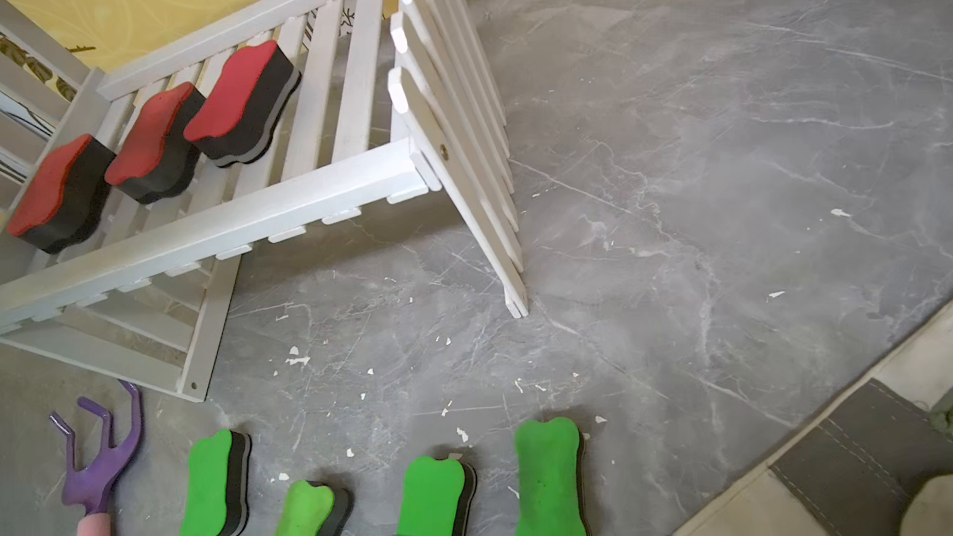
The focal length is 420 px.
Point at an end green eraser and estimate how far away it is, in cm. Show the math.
Location: (215, 503)
Edge pixels: (188, 486), (246, 493)
Apparent span = √((246 − 188)² + (493 − 486)²) = 58 px
Real span ≈ 4.2 cm
Depth = focal length × real span ÷ apparent span = 420 × 4.2 ÷ 58 = 30.4 cm
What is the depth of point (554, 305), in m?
0.297
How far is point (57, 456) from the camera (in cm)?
36.9
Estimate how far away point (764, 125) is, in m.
0.312
